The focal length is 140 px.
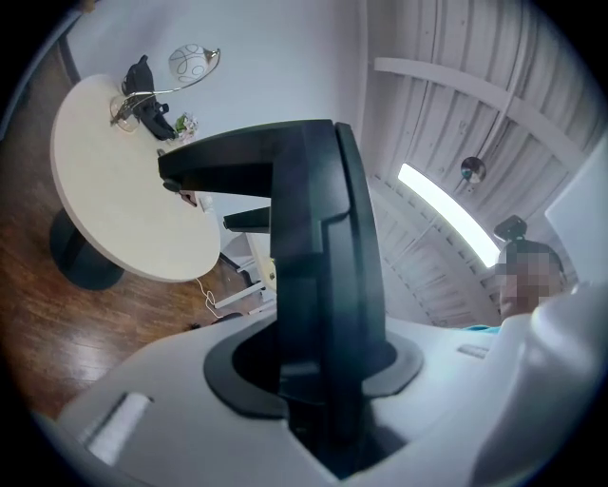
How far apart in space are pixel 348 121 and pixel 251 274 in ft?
9.913

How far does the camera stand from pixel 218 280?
1801 millimetres

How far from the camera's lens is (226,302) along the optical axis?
1429 mm

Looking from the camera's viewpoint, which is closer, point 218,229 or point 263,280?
point 218,229

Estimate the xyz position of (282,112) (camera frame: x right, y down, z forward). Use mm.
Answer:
(-211, -1200, 1054)

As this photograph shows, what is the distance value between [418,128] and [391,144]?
43.4cm

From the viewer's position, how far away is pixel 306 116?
1.164 m

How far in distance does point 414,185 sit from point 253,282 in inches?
118.90

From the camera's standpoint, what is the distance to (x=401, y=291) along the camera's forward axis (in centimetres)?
269.8

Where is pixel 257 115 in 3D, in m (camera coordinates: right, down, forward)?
(-0.420, -1.122, 0.991)

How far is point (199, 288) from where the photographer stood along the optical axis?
4.323 feet

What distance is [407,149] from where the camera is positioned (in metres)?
1.350

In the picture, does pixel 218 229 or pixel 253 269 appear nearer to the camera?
pixel 218 229

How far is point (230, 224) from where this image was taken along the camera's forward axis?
0.138 metres

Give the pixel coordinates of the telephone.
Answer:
[318, 238]

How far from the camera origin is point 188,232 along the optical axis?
489 mm

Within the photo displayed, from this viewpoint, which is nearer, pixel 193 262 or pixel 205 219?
pixel 193 262

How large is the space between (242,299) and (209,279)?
858 millimetres
